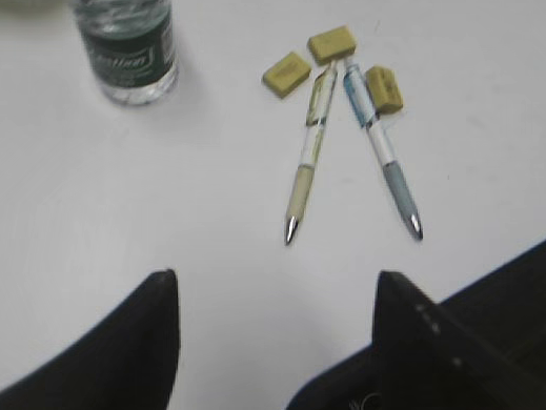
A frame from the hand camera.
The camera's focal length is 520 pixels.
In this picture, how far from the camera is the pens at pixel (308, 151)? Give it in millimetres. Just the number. 361
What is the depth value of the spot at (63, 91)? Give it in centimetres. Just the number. 36.2
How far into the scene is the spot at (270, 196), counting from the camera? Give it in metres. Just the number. 0.352
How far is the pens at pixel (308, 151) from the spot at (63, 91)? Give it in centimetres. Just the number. 17.9
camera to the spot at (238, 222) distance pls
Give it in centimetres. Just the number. 34.3
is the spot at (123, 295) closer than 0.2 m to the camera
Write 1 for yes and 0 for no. 0
